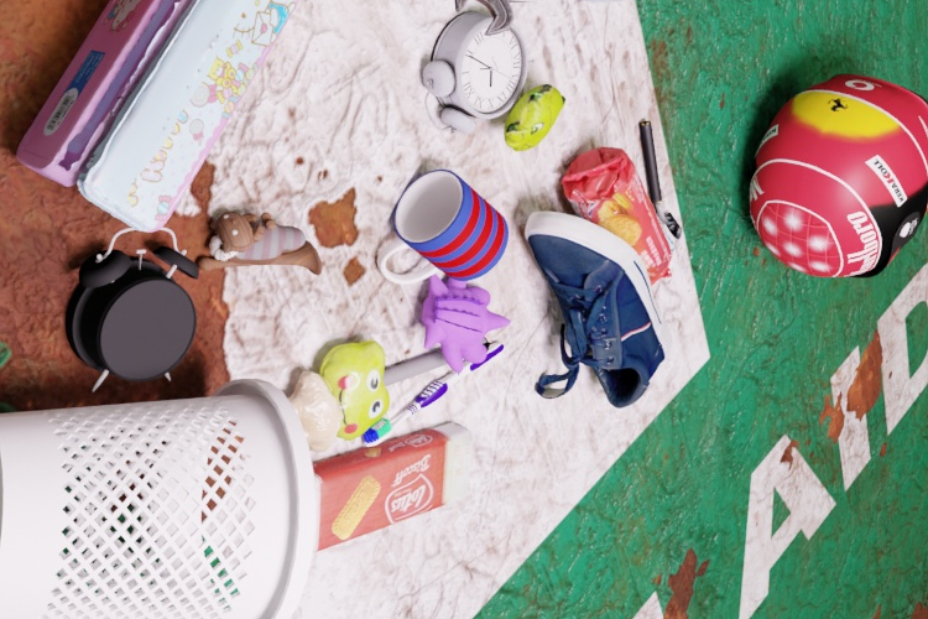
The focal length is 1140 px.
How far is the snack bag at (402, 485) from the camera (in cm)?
106.0
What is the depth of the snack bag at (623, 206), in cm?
118.2
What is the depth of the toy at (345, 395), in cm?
99.0
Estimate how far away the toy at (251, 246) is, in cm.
89.7
